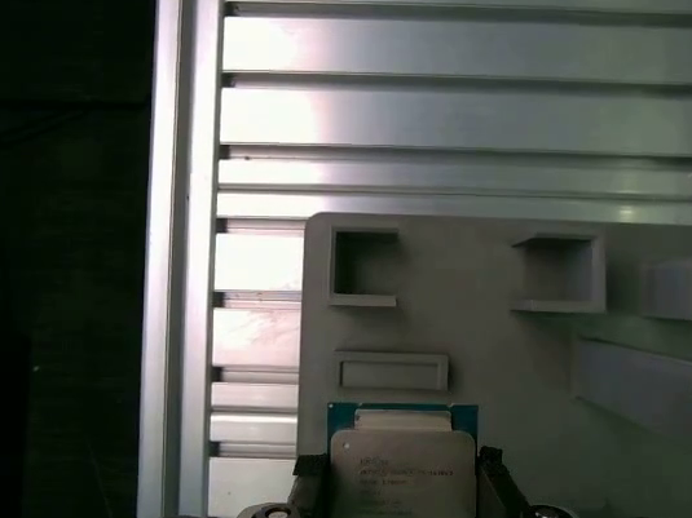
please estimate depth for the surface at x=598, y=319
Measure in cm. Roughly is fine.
26
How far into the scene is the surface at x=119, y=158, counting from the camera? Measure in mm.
1156
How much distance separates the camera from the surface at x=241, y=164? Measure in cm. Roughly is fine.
28
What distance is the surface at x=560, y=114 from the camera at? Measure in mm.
275
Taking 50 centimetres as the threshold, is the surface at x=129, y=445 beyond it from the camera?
yes
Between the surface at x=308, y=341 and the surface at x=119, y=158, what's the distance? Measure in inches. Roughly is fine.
41
